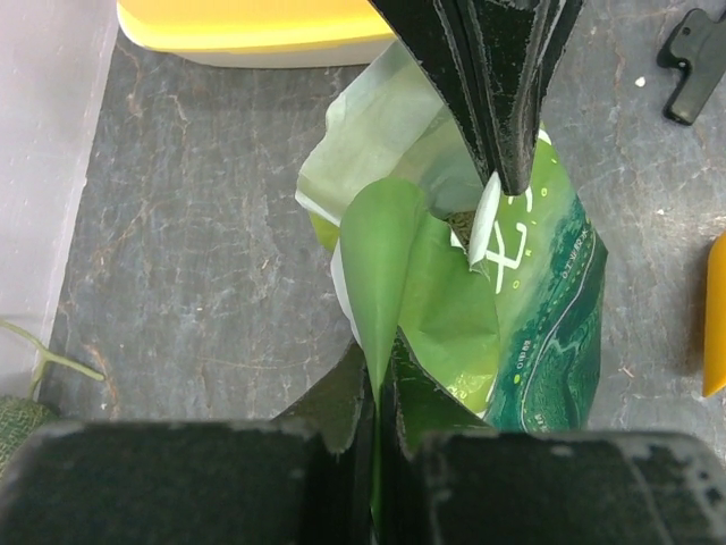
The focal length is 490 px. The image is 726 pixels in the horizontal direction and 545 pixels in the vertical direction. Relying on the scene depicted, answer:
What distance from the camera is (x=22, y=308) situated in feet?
1.785

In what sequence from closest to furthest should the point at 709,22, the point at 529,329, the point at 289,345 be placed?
1. the point at 529,329
2. the point at 709,22
3. the point at 289,345

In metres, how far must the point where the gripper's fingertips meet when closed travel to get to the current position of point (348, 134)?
0.084

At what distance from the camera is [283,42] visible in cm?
37.6

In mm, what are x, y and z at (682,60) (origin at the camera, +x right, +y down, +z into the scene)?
(223, -148, 329)

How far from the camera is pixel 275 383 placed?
441 millimetres

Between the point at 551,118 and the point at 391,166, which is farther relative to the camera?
the point at 551,118

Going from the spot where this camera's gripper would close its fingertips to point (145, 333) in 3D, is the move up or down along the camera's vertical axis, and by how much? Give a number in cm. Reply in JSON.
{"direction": "down", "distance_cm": 4.3}

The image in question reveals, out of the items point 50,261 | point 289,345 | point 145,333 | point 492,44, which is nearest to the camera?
point 492,44

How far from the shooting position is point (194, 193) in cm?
50.2

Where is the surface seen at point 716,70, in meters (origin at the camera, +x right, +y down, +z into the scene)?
(0.244, -0.139, 0.324)

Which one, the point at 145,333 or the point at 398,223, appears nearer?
the point at 398,223

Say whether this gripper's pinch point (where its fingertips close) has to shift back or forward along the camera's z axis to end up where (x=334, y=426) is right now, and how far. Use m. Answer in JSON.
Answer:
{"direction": "back", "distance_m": 0.073}

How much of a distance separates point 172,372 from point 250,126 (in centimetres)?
25.3

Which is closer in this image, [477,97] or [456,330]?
[477,97]

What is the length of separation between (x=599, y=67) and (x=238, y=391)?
406 mm

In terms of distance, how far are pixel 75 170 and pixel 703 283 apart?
2.045 feet

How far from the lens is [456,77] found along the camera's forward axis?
122 millimetres

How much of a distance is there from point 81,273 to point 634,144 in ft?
1.830

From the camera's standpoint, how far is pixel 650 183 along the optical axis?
33.9 centimetres

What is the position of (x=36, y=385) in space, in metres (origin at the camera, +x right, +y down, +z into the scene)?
(-0.359, 0.125, 0.553)

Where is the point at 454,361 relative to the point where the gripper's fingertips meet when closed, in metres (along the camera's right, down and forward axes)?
(0.024, 0.010, 0.008)

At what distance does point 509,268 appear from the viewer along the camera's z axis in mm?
203

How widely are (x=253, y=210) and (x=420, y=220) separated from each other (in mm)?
368

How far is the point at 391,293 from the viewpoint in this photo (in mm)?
107

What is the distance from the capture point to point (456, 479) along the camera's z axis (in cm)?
3.3

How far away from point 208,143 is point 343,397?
46.6 centimetres
